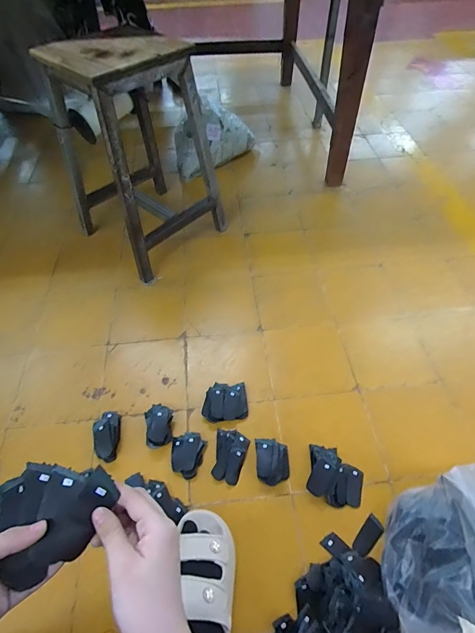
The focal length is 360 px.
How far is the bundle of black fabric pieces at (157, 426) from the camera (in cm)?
79.0
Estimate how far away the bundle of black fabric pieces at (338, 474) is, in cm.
72.7
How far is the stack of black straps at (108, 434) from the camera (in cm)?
78.4
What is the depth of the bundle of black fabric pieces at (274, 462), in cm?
74.6
